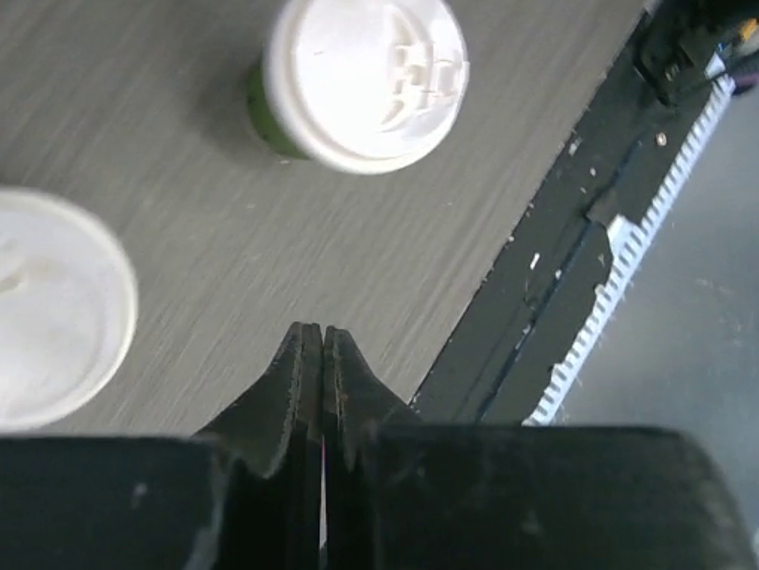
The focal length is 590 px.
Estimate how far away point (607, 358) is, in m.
0.491
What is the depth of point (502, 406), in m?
0.451
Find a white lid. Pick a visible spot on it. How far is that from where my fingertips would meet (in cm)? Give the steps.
Where the fingertips would meet: at (319, 334), depth ≈ 14.9 cm
White lid: at (366, 57), depth ≈ 24.5 cm
Ahead = object depth − fingertip depth = 24.5 − 14.9 = 9.6 cm
Right of the fingertips ≈ 1.8 cm
Down from the fingertips ≈ -10.4 cm
Total distance = √(ahead² + right² + down²) = √(9.6² + 1.8² + (-10.4)²) = 14.3 cm
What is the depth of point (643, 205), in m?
0.489
